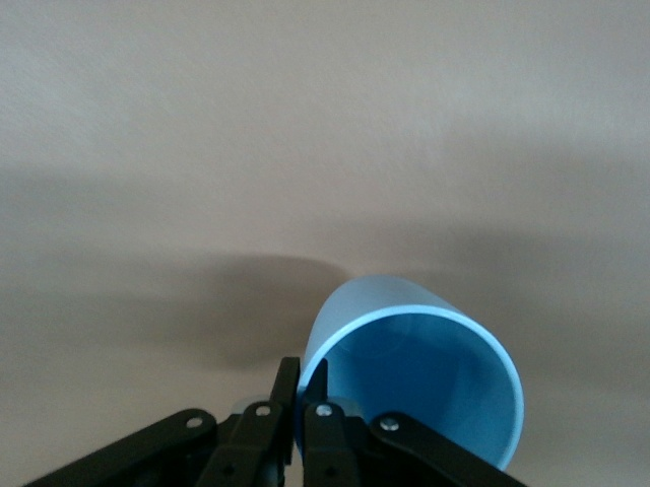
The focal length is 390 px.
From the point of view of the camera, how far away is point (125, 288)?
0.25 metres

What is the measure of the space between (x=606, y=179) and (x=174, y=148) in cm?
29.3

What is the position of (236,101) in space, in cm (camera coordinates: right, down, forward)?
(-5.5, -8.7, 23.4)

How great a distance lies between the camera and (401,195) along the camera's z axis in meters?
0.26

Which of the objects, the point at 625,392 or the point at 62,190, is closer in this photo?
the point at 62,190

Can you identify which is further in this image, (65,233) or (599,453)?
(599,453)

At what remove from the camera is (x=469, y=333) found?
0.506 feet

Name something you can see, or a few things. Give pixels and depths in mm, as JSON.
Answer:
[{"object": "cup", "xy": [427, 380], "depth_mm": 188}]

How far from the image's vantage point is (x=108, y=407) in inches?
10.38

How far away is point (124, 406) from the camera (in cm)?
26.5

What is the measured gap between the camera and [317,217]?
0.841 ft

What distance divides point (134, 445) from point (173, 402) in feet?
0.62

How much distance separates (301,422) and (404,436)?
3.9cm

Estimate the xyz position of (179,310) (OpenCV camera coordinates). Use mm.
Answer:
(-97, 41, 257)

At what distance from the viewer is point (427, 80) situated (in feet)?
0.81

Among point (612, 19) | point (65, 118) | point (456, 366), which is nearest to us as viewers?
point (456, 366)

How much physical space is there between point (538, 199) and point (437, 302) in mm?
177

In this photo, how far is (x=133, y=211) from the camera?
9.42 inches
